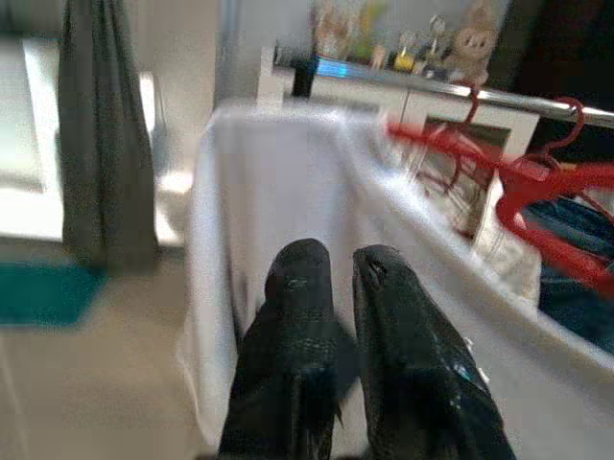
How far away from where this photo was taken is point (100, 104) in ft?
3.571

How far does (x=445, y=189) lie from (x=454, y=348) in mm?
514

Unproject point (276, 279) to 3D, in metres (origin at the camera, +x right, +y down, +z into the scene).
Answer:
(-0.007, 0.010, 0.077)

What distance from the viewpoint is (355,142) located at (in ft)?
0.734

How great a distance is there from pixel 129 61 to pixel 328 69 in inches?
31.67

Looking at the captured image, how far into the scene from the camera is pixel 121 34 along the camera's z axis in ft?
3.380

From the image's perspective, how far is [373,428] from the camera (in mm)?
69

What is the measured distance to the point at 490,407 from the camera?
6.1 cm

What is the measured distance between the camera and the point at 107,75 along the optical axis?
3.460ft

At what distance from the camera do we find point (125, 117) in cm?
110.6

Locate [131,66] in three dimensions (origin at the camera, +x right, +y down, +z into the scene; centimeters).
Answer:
(-48.8, -44.4, 106.8)

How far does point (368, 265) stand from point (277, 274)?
19mm

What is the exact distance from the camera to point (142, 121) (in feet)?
3.727

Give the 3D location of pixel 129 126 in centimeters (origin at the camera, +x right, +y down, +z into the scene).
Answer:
(-52.0, -29.5, 112.0)

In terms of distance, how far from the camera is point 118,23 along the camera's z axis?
40.23 inches
